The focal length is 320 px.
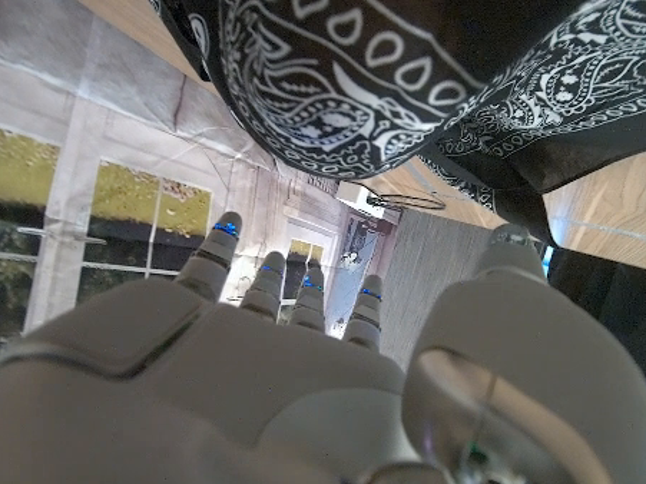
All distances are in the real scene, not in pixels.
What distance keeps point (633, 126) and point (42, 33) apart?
571mm

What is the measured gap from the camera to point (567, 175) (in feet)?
0.941

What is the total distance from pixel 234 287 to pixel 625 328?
130.8 cm

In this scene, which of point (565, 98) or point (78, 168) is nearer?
point (565, 98)

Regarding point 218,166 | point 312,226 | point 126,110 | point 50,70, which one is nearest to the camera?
point 50,70

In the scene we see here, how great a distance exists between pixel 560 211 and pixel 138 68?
2.003ft

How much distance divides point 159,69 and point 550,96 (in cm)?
46.8

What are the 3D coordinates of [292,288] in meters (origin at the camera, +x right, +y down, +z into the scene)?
(-0.064, 0.097, 0.712)

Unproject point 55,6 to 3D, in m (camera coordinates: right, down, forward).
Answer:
(-0.287, -0.235, 0.376)

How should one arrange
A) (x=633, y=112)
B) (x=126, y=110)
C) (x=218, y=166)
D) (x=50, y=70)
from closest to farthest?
(x=633, y=112), (x=50, y=70), (x=126, y=110), (x=218, y=166)

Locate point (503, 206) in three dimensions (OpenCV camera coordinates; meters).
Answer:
(0.188, -0.033, 0.318)

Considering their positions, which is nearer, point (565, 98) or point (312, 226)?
point (565, 98)

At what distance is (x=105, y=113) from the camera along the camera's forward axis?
1.393ft

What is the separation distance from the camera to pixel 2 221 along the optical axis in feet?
1.231

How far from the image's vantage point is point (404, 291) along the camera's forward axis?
1.937m

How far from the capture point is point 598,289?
45.12 inches

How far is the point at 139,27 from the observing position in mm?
385

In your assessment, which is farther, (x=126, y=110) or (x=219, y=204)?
(x=219, y=204)

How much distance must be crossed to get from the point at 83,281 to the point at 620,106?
579 mm

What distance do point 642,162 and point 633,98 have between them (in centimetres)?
6.9

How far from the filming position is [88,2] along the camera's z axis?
37.0 centimetres

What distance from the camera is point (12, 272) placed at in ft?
1.258

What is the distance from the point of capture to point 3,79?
0.358m
